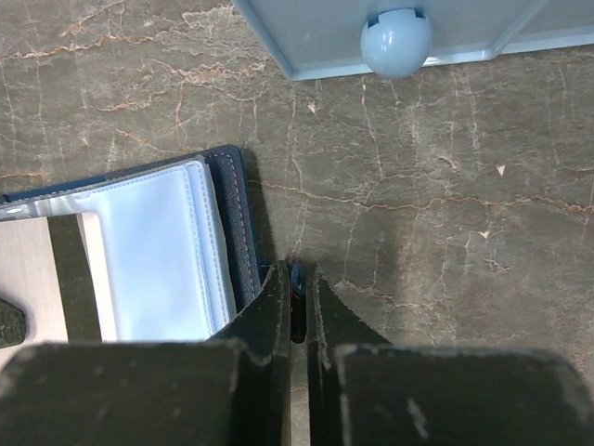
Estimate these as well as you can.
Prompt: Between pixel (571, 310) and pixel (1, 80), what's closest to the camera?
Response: Pixel (571, 310), I think.

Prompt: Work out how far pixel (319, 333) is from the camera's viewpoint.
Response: The depth is 8 centimetres.

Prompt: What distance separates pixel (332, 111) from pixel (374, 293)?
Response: Just about 7 centimetres.

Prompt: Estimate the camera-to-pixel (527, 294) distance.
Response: Somewhere near 14 centimetres.

